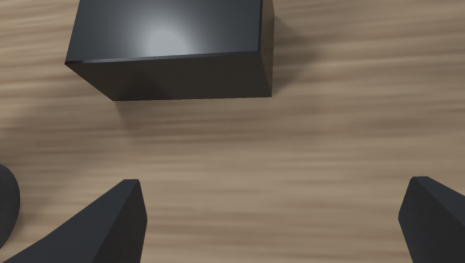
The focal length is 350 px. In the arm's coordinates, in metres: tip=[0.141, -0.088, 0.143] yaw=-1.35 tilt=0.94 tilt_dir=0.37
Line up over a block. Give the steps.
Block: pixel (174, 48)
Where the gripper would land if lowered vertically: (284, 213)
Error right in the image ≈ -0.034 m
Error up in the image ≈ 0.057 m
Image right, in the arm's axes = (cos(yaw), sin(yaw)) = (cos(-1.35), sin(-1.35)) = (0.219, -0.976)
Image up, in the arm's axes = (-sin(yaw), cos(yaw)) = (0.976, 0.219)
Move = error right × image right + error up × image up = -0.034 × (0.219, -0.976) + 0.057 × (0.976, 0.219) = (0.048, 0.046) m
New position = tip + move = (0.141, -0.088) + (0.048, 0.046) = (0.189, -0.042) m
Distance to move = √(0.048² + 0.046²) = 0.066 m
Already lined up (within 0.02 m)? 0.066 ≥ 0.02, so no
